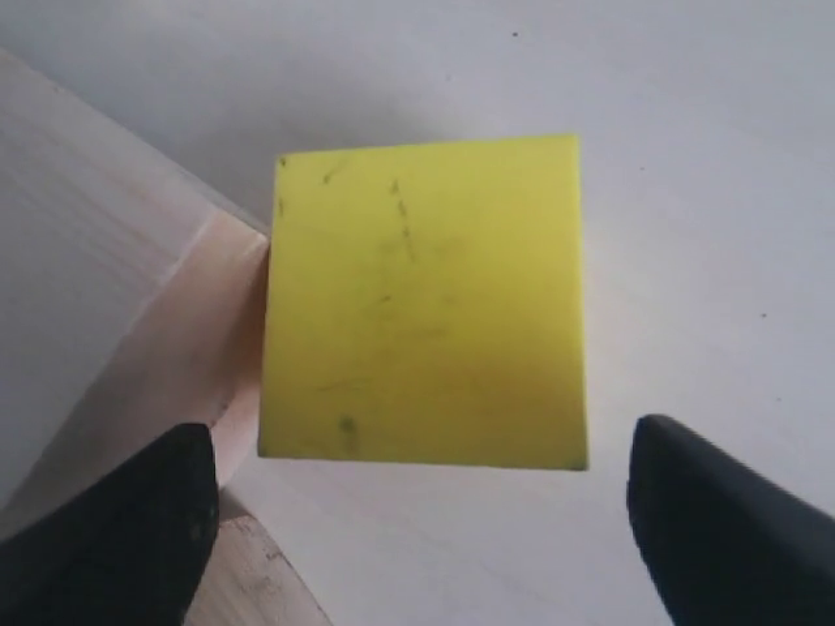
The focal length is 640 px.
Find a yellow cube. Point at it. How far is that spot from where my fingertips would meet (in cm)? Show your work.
Where the fingertips would meet: pixel (423, 468), depth: about 12.0 cm
Yellow cube: pixel (424, 300), depth: about 11.7 cm
Forward = object depth - fingertip depth = 11.7 - 12.0 = -0.3 cm
Right of the fingertips: about 0.0 cm
Down from the fingertips: about -3.1 cm
Distance = sqrt(forward^2 + right^2 + down^2) = sqrt((-0.3)^2 + 0.0^2 + (-3.1)^2) = 3.1 cm
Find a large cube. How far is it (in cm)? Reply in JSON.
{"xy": [91, 261], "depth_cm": 11.4}
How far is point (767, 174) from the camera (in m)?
0.167
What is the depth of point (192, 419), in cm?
14.7
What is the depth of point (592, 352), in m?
0.169
